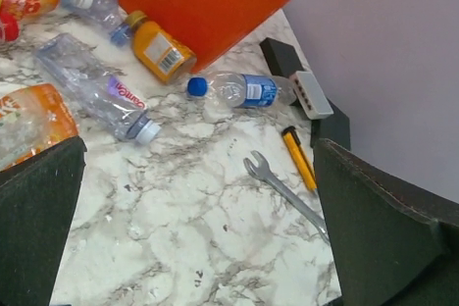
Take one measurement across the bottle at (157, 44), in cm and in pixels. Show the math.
Actual size ~ 5.7 cm
Edge pixels: (142, 61), (168, 33)
Size in pixels = sqrt((168 - 142)**2 + (61 - 33)**2) = 38 px
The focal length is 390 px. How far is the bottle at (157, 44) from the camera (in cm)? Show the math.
Depth = focal length * actual size / size in pixels = 390 * 5.7 / 38 = 58.5 cm
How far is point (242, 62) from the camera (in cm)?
77.8
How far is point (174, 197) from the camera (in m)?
0.498
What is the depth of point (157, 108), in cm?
56.0
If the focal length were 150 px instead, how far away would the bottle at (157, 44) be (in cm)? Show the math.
Depth = focal length * actual size / size in pixels = 150 * 5.7 / 38 = 22.5 cm
